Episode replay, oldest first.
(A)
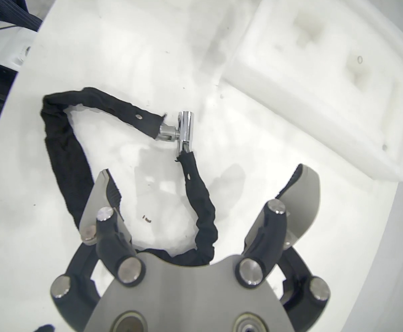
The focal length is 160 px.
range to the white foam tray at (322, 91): 7.4 inches.
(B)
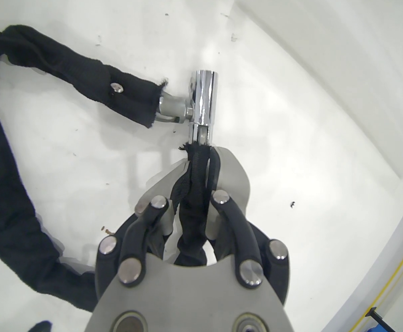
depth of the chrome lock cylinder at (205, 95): 3.9 inches.
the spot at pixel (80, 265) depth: 4.9 inches.
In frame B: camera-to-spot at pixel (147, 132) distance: 4.3 inches.
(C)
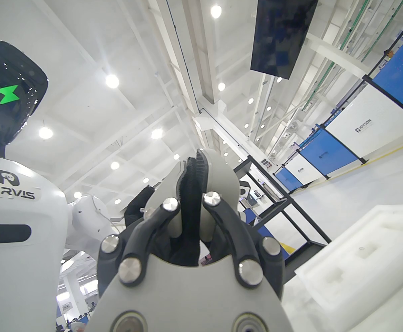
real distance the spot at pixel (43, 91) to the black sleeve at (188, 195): 19.4 inches.
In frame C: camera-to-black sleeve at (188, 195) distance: 4.4 inches.
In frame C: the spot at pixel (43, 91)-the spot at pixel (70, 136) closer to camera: The spot at pixel (43, 91).
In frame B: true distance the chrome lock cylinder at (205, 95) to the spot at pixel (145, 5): 2.6 inches.
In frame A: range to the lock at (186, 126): 7.4 inches.
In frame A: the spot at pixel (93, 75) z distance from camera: 6.9 inches.
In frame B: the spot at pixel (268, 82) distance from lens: 4.7 inches.
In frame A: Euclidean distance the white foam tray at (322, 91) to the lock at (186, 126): 6.8 inches.
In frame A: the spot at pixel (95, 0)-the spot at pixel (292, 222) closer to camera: The spot at pixel (292, 222).
